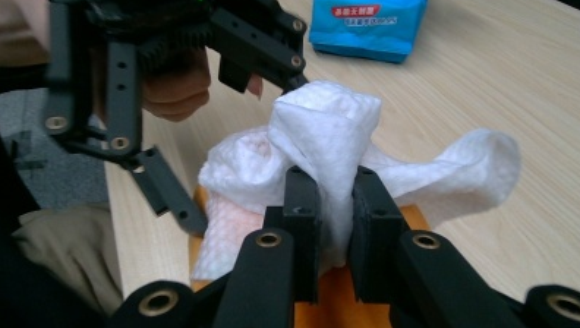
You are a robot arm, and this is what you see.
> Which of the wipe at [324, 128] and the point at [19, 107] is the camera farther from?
the point at [19, 107]
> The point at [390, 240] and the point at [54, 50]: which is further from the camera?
the point at [54, 50]
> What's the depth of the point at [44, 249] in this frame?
roughly 31.3 cm
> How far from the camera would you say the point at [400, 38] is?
roughly 32.3 cm
